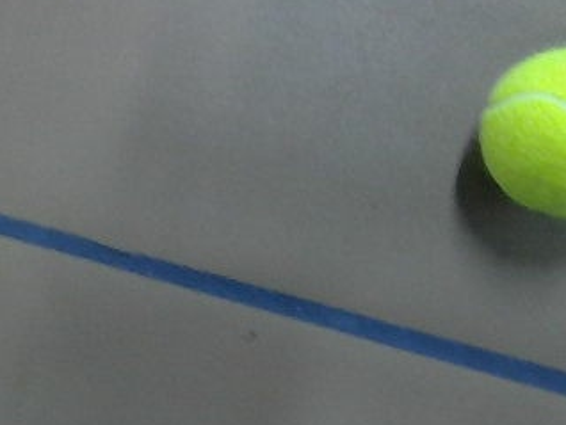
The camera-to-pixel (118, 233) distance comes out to 382 mm.
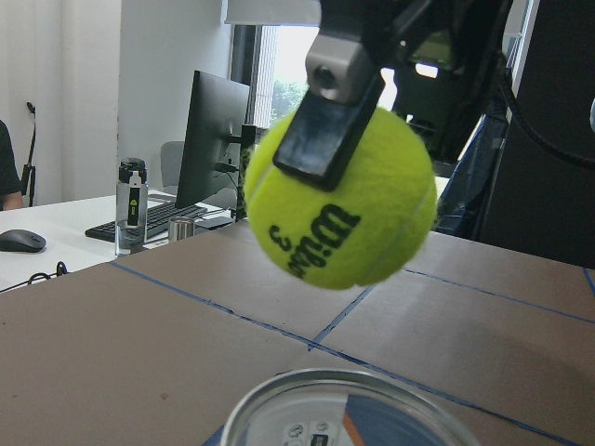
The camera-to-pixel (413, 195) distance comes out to 132 mm.
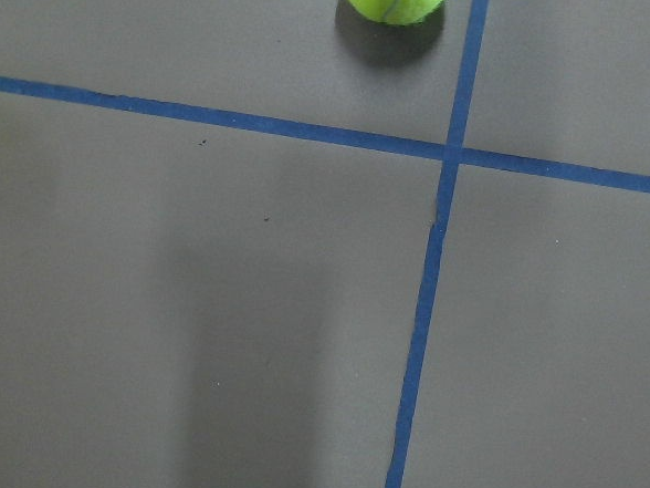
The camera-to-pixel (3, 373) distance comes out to 351 mm.
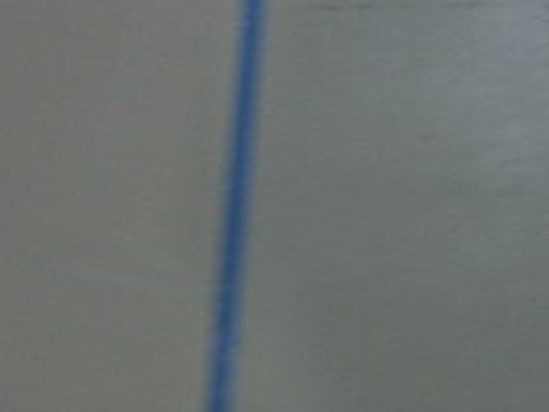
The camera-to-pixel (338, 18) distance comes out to 361 mm.
